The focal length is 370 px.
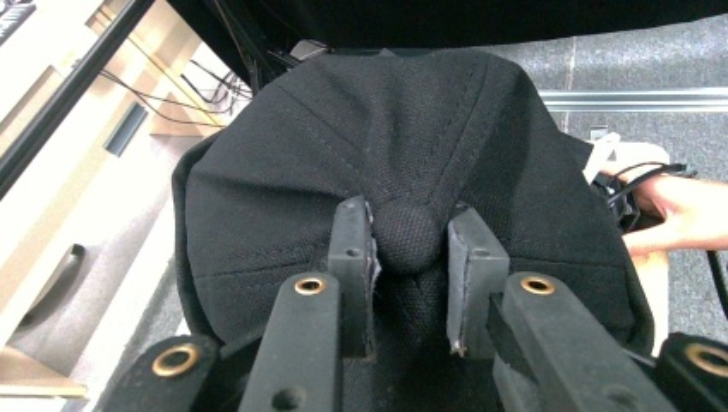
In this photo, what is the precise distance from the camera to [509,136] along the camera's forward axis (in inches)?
4.43

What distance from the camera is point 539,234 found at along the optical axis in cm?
9.9

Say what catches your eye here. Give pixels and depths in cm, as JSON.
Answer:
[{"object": "cap", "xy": [387, 129], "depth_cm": 10.5}]

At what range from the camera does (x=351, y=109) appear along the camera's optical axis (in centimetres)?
11.8

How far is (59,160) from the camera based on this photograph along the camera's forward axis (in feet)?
3.875

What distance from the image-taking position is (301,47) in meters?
1.647

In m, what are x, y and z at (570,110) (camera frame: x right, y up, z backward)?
(0.672, 0.311, -1.206)

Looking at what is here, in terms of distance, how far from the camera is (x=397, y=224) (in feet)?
0.293

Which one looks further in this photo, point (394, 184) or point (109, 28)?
point (109, 28)

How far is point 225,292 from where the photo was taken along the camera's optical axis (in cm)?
10.6

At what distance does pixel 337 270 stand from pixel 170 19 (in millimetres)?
1741

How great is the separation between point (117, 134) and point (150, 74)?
0.867ft

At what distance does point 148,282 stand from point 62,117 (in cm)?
76.4

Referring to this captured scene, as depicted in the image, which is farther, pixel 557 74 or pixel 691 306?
pixel 557 74

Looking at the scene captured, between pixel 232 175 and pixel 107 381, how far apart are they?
1601mm

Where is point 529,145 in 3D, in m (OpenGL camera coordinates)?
(0.053, 0.020, -0.118)

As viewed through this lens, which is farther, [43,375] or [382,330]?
[43,375]

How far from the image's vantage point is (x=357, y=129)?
0.112m
